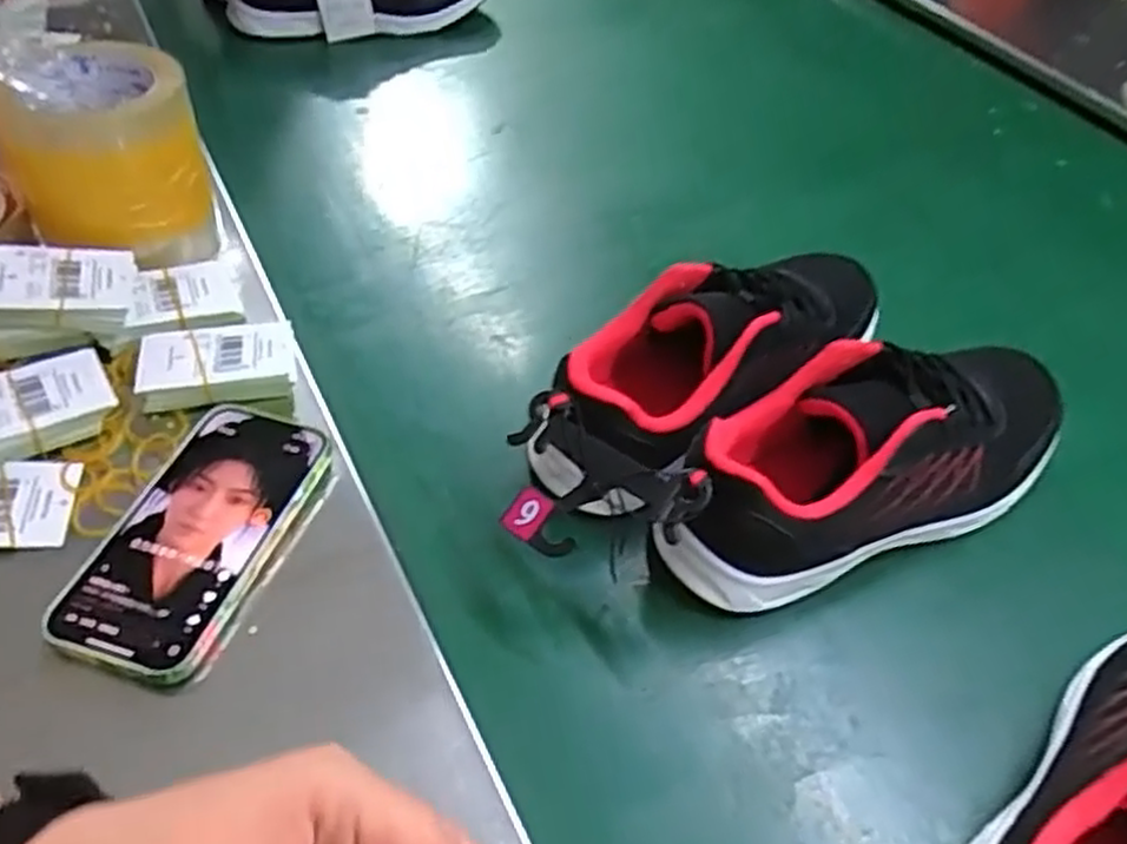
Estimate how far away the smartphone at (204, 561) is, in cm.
42.1
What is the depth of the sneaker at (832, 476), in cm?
46.1
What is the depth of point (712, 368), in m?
0.457
